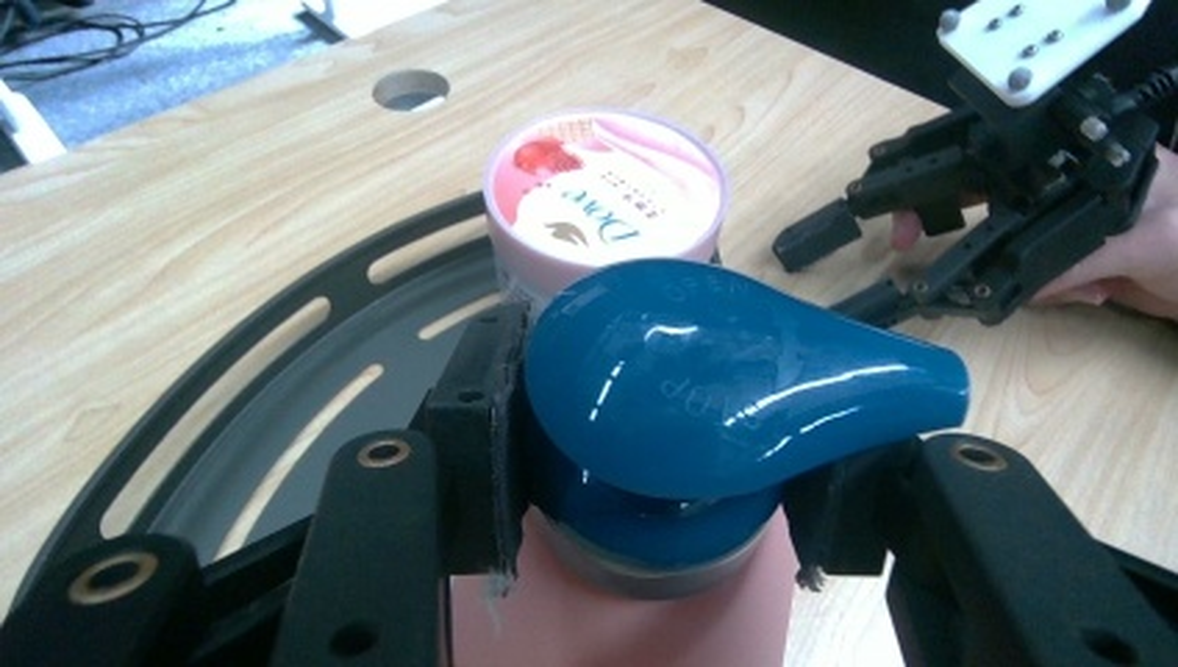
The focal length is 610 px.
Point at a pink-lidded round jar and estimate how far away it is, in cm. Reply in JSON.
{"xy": [604, 184], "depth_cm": 23.5}
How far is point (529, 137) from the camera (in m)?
0.252
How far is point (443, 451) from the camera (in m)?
0.076
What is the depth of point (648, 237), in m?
0.219
